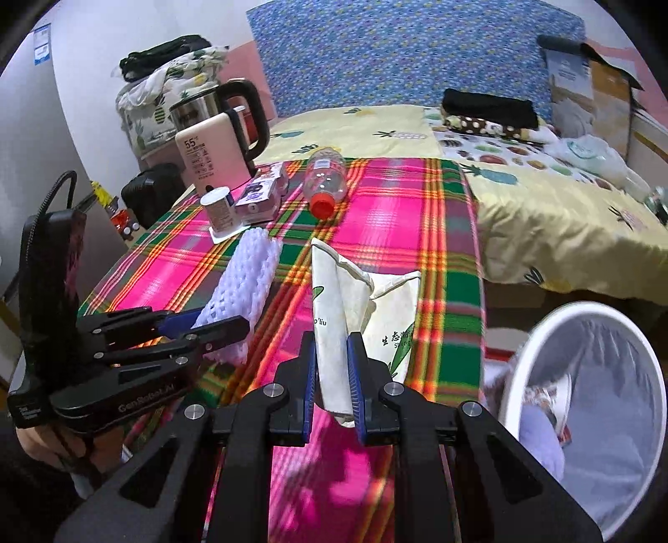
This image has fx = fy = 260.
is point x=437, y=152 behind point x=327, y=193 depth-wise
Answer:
yes
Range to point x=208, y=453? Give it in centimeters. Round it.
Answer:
6 centimeters
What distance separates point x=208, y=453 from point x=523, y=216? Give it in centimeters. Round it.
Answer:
60 centimeters
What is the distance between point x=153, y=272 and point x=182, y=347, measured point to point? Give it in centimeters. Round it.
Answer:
27 centimeters
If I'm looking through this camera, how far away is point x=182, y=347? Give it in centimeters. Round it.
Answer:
12 centimeters
